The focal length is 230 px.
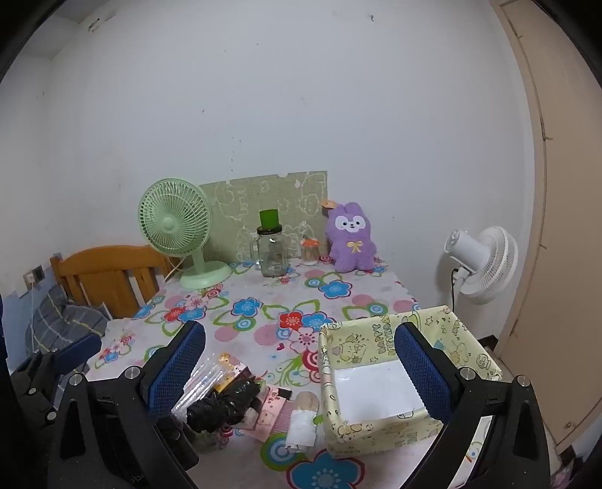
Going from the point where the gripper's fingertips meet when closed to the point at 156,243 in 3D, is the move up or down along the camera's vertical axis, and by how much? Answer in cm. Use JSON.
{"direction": "up", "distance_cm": 7.6}

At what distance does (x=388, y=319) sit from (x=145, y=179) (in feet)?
2.870

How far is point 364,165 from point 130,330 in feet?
2.709

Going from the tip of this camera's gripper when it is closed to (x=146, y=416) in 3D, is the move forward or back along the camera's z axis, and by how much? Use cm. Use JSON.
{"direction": "back", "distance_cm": 8.5}

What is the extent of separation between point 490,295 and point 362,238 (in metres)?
0.477

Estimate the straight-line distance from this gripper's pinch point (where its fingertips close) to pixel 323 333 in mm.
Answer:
159

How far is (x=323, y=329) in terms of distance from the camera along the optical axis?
28.4 cm

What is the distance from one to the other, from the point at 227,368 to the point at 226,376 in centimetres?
1.4

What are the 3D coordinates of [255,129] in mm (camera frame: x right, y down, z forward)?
(-138, -405, 645)

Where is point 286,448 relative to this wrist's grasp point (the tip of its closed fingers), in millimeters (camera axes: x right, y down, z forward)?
(-16, 195, 80)

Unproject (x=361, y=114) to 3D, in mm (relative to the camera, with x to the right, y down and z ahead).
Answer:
(199, -460, 626)

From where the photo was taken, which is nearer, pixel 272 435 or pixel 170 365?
pixel 170 365

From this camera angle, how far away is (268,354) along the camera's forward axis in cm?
37.7

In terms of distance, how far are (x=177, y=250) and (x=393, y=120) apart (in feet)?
2.563

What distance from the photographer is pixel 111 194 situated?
687 mm

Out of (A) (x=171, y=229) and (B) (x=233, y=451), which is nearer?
(B) (x=233, y=451)

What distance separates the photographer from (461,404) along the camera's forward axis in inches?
1.81

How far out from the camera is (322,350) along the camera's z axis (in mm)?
248

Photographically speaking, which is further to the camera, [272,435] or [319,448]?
[272,435]

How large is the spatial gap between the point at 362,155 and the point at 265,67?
0.445 metres

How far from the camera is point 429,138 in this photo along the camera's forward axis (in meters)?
0.643

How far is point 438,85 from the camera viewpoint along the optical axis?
55.8 cm

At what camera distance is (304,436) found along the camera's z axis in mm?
213

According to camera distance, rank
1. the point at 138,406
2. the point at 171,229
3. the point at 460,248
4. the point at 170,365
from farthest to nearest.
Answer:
the point at 460,248 → the point at 171,229 → the point at 170,365 → the point at 138,406

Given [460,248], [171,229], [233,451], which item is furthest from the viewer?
[460,248]

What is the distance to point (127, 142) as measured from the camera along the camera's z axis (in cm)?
61.9

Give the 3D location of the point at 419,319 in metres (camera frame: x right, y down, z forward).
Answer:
(0.169, 0.087, 0.286)
